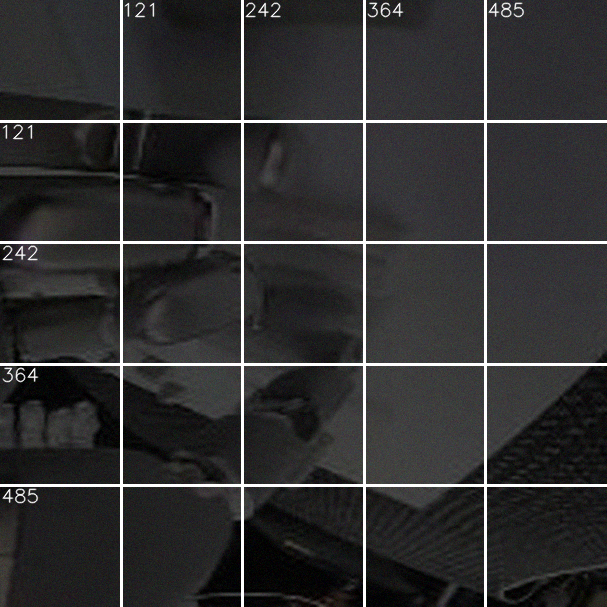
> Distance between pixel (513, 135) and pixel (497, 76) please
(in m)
0.015
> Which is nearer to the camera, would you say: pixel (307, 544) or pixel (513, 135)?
pixel (513, 135)
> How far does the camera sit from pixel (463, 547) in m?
0.345
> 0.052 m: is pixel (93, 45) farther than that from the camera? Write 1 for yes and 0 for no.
1
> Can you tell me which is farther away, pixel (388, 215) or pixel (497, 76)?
pixel (388, 215)
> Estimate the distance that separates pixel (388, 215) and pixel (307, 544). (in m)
1.442
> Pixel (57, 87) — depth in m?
0.126
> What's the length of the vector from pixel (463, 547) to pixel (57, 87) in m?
0.471
